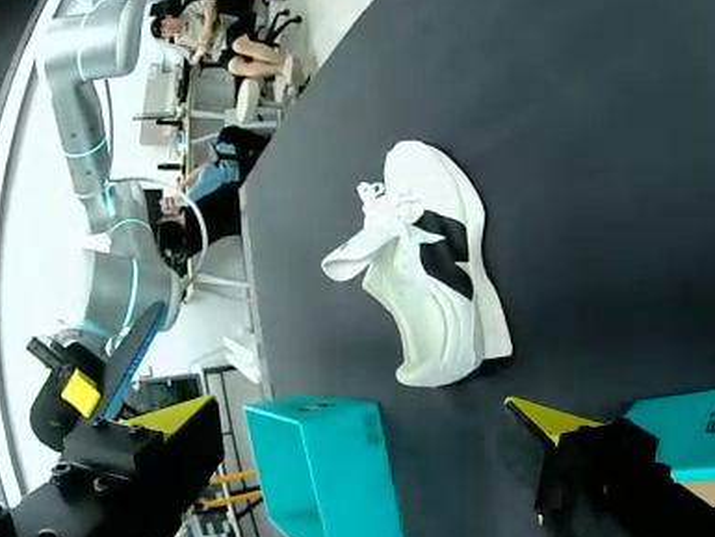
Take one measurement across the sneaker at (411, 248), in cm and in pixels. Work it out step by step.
Physical size ≈ 23.6 cm
Endpoints: (368, 184), (486, 358)
Size in the image = √((486 - 368)² + (358 - 184)²) = 210 px
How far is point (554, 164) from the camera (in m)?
0.34
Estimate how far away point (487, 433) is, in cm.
42.0
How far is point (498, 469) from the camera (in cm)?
40.1
